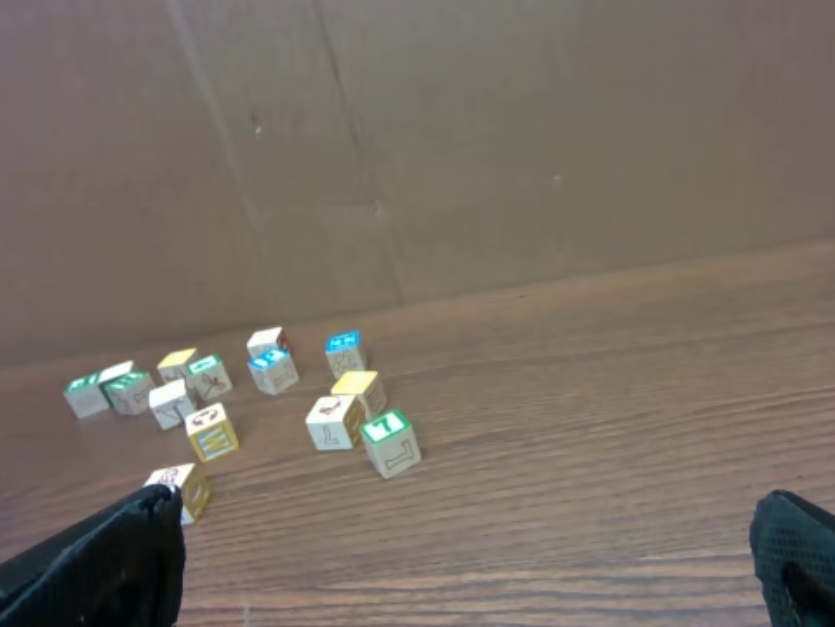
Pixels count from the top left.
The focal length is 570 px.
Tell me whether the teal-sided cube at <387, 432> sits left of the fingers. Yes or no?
yes
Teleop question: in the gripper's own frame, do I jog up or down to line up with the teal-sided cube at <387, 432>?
down
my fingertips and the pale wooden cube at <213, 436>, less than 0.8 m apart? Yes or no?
yes
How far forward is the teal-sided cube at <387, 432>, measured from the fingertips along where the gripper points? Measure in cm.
24 cm
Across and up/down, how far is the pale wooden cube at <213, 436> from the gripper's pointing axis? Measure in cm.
left by 22 cm / down by 20 cm
